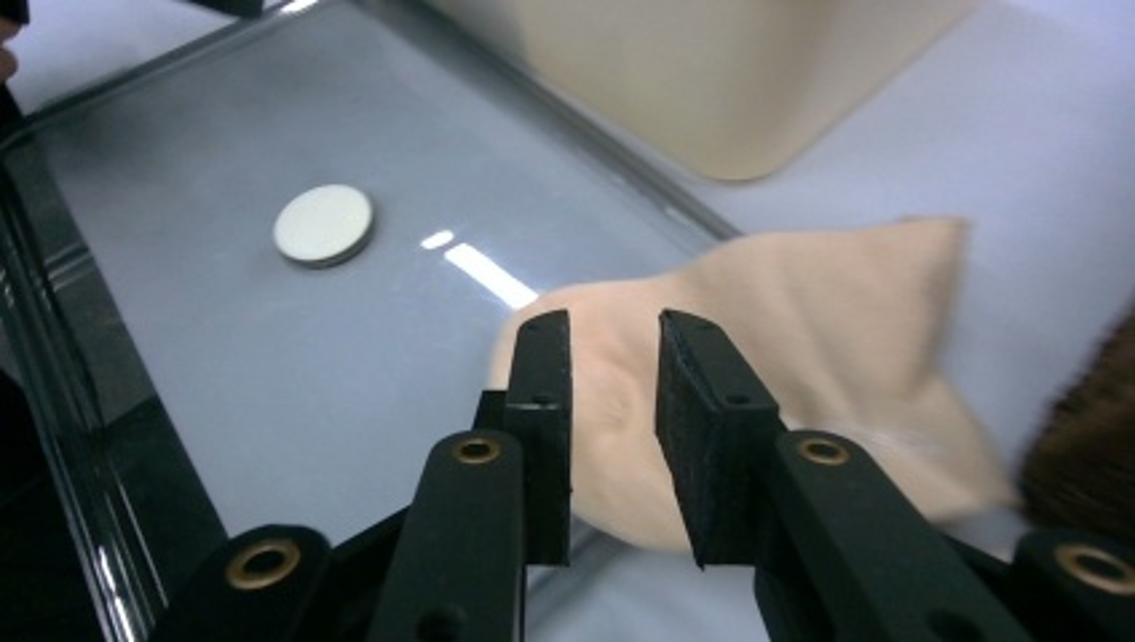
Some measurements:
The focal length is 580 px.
Query: What would you say the width of the small white disc is, in m?
Result: 0.034
